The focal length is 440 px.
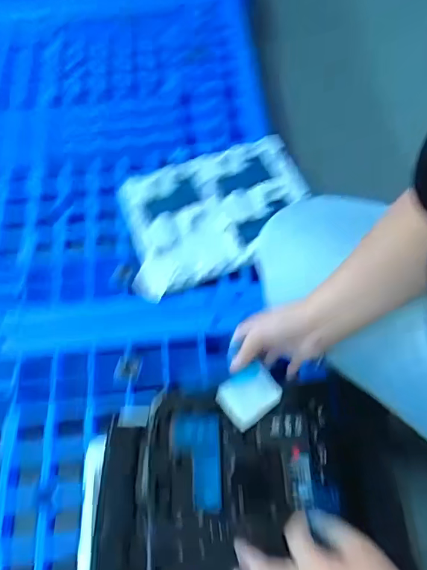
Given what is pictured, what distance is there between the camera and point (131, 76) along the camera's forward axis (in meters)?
0.890

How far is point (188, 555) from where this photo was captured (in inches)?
18.66

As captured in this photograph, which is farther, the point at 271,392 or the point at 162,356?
the point at 162,356

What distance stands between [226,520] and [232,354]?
17.3 cm

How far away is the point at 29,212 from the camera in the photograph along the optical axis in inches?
28.66

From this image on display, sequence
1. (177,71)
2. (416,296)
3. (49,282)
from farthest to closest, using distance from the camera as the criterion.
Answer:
1. (177,71)
2. (49,282)
3. (416,296)

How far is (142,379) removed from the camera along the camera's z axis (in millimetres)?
601

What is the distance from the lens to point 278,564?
1.374ft

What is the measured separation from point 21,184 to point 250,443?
0.571m

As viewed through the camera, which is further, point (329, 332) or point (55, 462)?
point (55, 462)

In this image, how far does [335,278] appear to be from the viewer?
451mm

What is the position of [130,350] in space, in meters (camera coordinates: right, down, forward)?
(-0.115, 0.090, 0.618)

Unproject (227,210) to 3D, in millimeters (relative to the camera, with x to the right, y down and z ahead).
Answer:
(22, -120, 709)

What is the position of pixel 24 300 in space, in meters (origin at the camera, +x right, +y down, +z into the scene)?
(-0.286, 0.022, 0.664)

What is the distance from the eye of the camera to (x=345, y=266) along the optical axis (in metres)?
0.446

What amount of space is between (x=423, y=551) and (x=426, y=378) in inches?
10.29

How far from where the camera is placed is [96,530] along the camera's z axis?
20.13 inches

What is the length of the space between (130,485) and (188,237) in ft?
1.159

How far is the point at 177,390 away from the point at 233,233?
0.821 feet

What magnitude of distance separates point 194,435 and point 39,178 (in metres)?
0.525

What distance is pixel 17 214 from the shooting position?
2.382 ft

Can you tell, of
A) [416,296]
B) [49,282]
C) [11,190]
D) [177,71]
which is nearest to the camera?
[416,296]

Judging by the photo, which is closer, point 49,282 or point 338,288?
point 338,288
